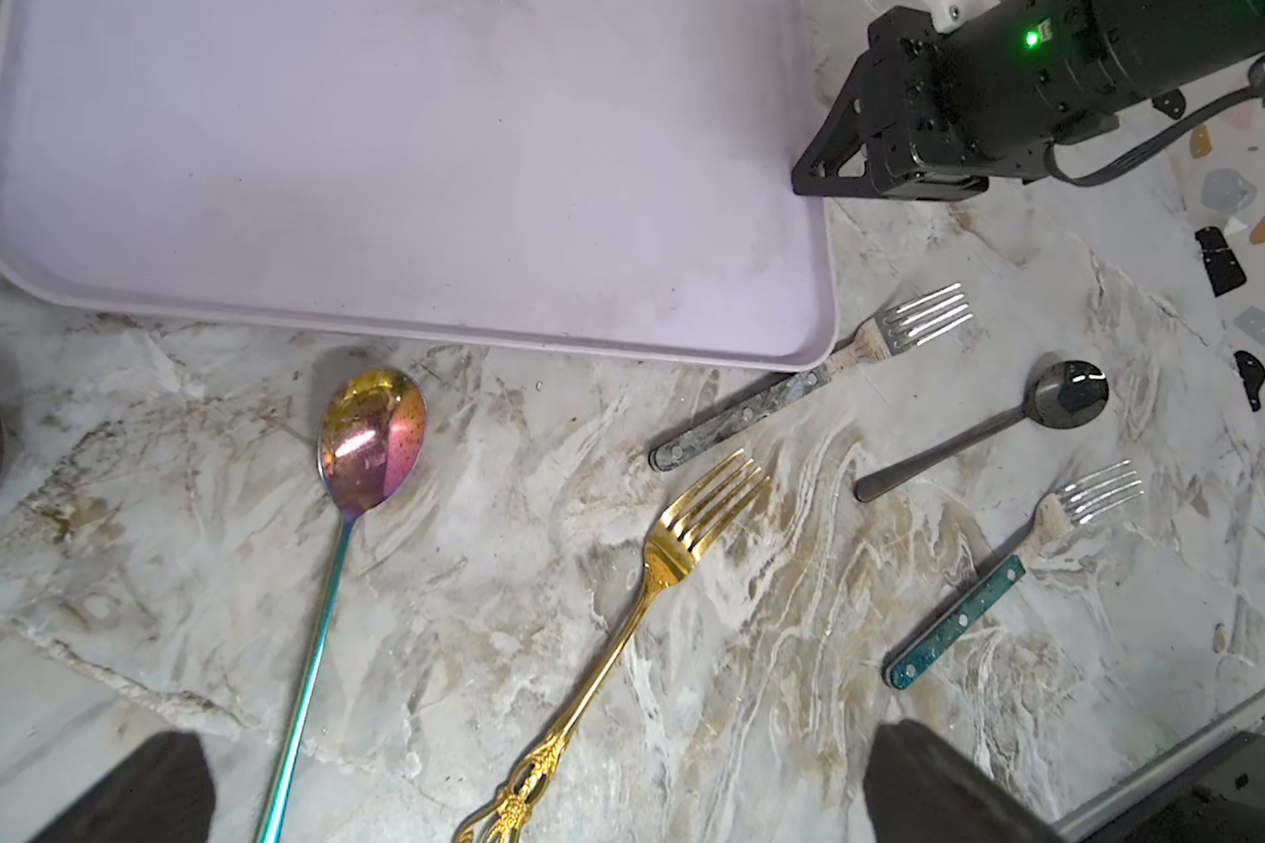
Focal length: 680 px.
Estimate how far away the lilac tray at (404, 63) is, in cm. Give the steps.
Real size ≈ 39.3 cm
Opposite edges: (1, 9), (811, 82)
Size in the image = sqrt((811 - 1)^2 + (82 - 9)^2) = 813 px
Depth = focal length * real size / size in the image = 680 * 39.3 / 813 = 32.9 cm
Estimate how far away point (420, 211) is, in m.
0.29
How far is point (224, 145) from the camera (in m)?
0.27
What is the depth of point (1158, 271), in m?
0.51
